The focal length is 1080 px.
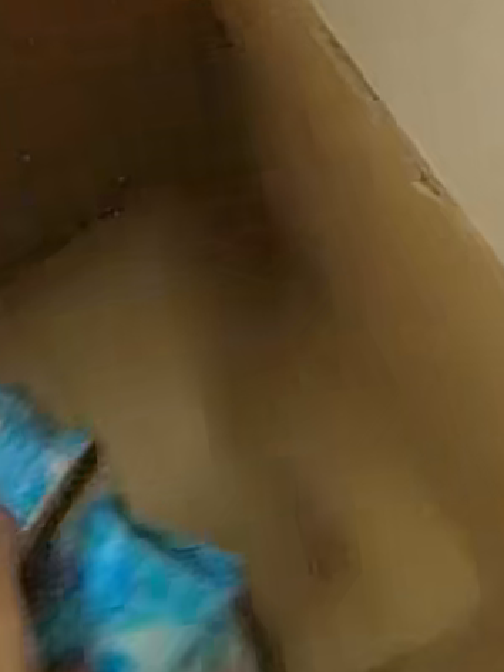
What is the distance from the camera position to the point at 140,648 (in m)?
0.56

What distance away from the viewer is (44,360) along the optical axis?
2.669 feet

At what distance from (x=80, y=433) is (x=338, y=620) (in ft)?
0.77

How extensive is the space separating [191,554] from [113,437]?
9.93 inches

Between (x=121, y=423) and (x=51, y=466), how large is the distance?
0.215 ft

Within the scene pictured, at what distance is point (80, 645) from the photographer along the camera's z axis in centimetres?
54.8

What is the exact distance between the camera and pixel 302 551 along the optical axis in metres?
0.83

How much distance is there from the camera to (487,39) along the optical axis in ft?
4.97

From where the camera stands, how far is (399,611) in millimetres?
812

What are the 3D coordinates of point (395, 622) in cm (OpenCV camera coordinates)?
(10.4, 20.7, 80.9)

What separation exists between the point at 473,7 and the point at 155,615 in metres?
1.18

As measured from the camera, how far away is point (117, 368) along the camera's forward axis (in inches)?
32.93

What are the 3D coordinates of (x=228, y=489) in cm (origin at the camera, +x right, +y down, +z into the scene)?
(-1.8, 11.6, 84.2)

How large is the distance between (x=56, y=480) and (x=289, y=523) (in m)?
0.18

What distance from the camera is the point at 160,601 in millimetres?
564

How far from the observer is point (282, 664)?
796 millimetres

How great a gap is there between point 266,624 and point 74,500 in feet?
0.55

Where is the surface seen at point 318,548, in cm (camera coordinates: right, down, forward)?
(5.0, 15.9, 83.5)
